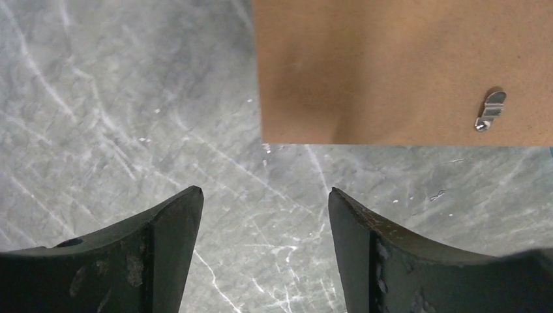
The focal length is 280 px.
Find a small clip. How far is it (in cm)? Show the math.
Location: (494, 101)
Opposite edges: (482, 131), (500, 91)
Span in the image = sqrt((500 - 482)**2 + (131 - 91)**2) = 44 px
Physical span ~ 2.1 cm
Depth = focal length * physical span / span in the image = 280 * 2.1 / 44 = 13.4 cm
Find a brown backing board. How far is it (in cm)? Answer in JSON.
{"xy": [381, 68], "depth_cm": 12.8}
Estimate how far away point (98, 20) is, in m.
0.145
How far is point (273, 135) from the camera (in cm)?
15.3
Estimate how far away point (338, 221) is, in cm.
12.6
